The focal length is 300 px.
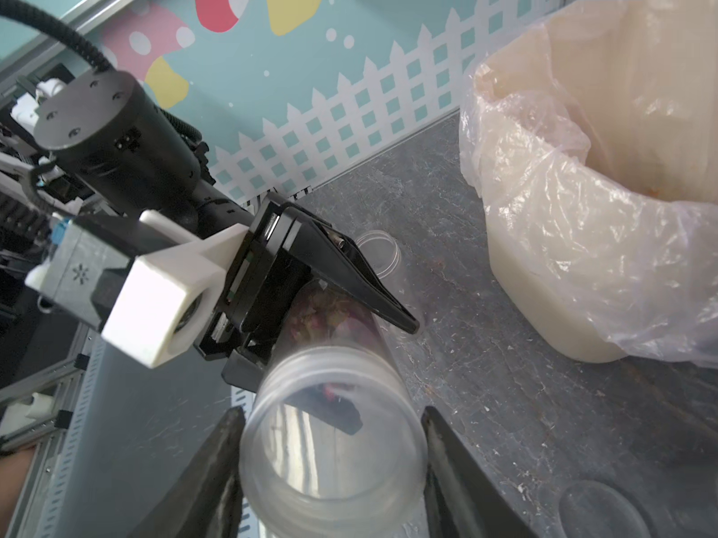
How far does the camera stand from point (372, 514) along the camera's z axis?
0.278 feet

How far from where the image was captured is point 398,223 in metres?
0.55

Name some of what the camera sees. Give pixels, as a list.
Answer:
- dried flower tea [326,312]

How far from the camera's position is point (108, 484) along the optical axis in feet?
1.52

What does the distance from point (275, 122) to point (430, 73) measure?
35.1 centimetres

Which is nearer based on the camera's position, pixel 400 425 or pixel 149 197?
pixel 400 425

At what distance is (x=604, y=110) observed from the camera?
1.037 feet

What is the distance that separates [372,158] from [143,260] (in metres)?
0.66

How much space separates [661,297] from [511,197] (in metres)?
0.09

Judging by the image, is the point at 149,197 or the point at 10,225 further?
the point at 149,197

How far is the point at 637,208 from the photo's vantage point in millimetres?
161

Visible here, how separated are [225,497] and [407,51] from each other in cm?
72.8

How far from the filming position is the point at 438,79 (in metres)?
0.68

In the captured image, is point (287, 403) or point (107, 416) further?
point (107, 416)

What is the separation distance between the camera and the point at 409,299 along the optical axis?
0.47 meters

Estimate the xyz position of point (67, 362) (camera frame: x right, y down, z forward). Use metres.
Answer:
(-0.643, 0.193, 0.616)

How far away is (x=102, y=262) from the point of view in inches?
3.45

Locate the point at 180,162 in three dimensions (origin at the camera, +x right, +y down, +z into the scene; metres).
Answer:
(-0.107, -0.059, 0.170)
